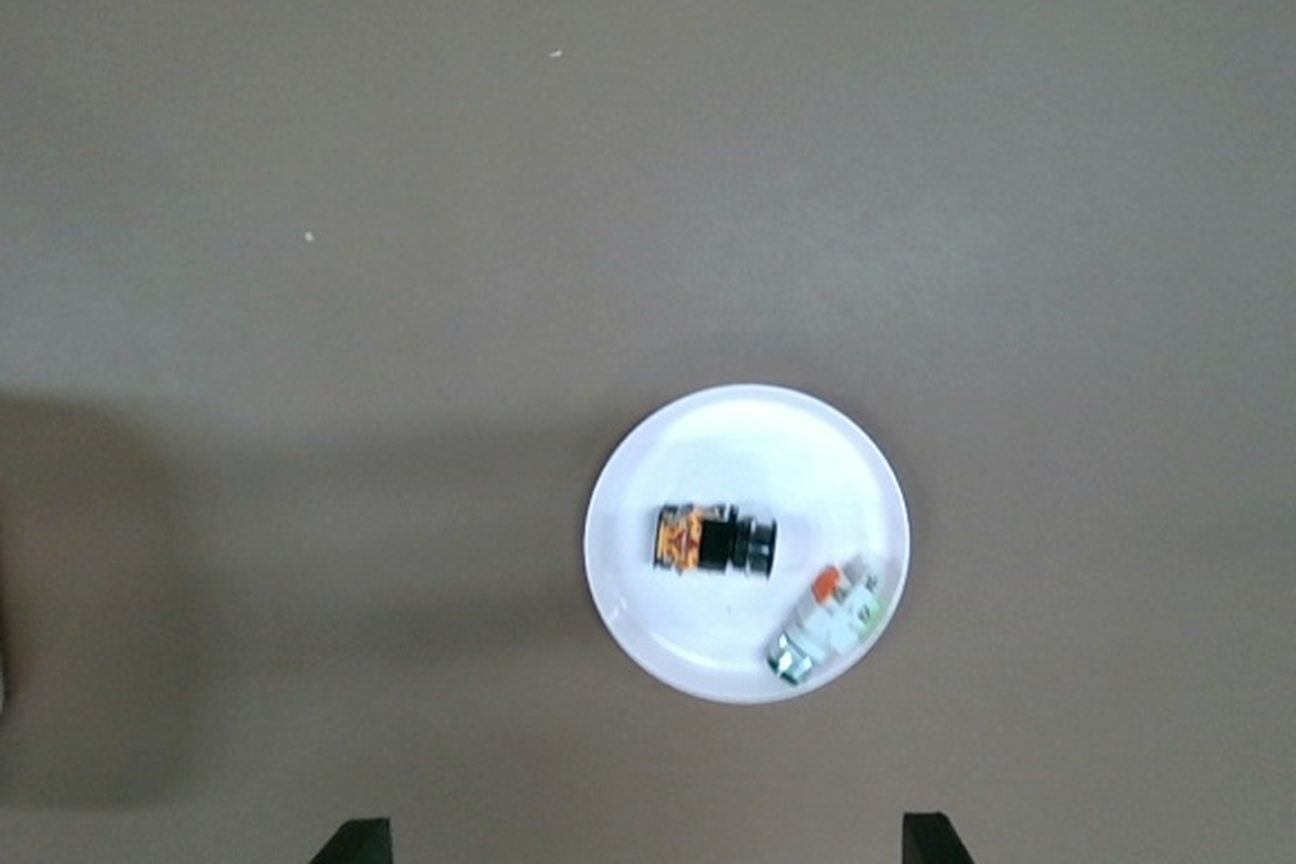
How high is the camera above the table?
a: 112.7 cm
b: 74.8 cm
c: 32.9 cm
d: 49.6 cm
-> d: 49.6 cm
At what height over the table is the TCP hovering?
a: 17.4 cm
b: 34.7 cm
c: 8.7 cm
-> b: 34.7 cm
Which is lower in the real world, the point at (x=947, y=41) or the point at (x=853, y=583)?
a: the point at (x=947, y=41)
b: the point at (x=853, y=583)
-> a: the point at (x=947, y=41)
